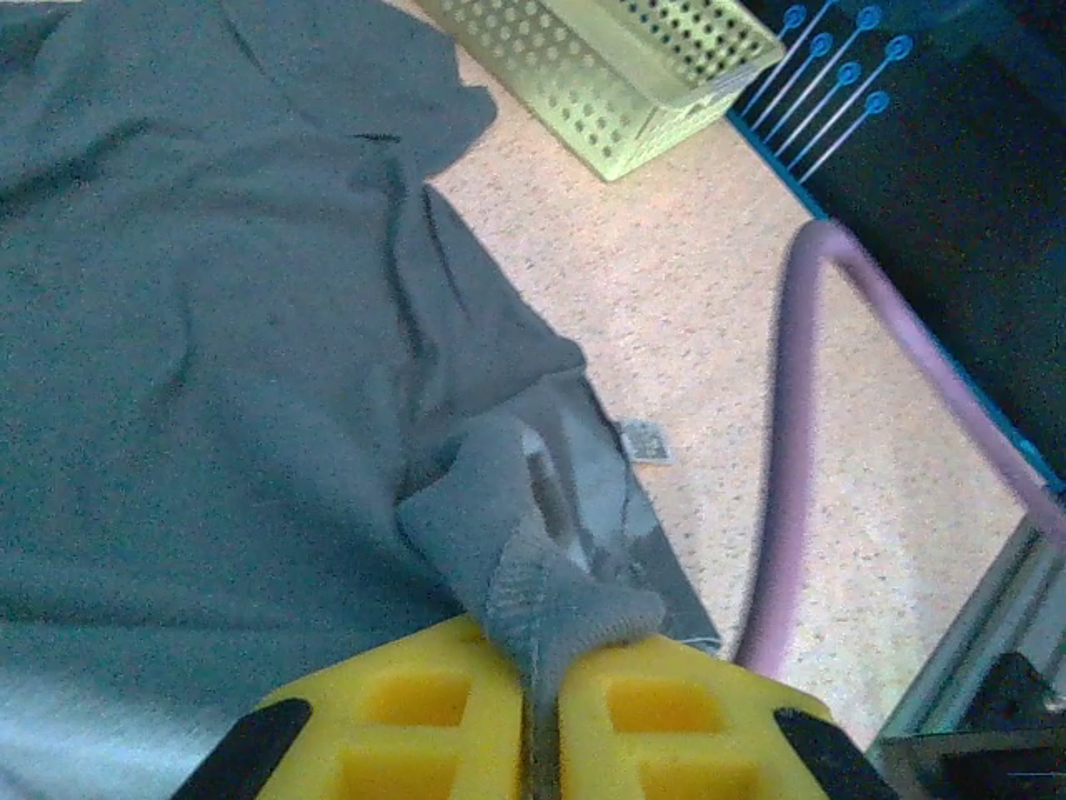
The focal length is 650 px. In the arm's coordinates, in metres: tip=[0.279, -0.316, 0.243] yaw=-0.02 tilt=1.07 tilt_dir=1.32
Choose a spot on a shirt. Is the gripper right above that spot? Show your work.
Shirt: pixel (219, 334)
Going straight down, the gripper lands at: (338, 738)
Offset right in the image ≈ -0.092 m
Offset up in the image ≈ 0.185 m
Image right, in the arm's axes = (cos(yaw), sin(yaw)) = (cos(-0.02), sin(-0.02)) = (1.000, -0.020)
Image up, in the arm's axes = (-sin(yaw), cos(yaw)) = (0.020, 1.000)
Move = offset right × image right + offset up × image up = -0.092 × (1.000, -0.020) + 0.185 × (0.020, 1.000) = (-0.088, 0.187) m
Goal = tip + move = (0.279, -0.316) + (-0.088, 0.187) = (0.191, -0.129) m
Distance to move = √((-0.088)² + 0.187²) = 0.207 m
Lined up (within 0.02 m)? 0.207 ≥ 0.02, so no
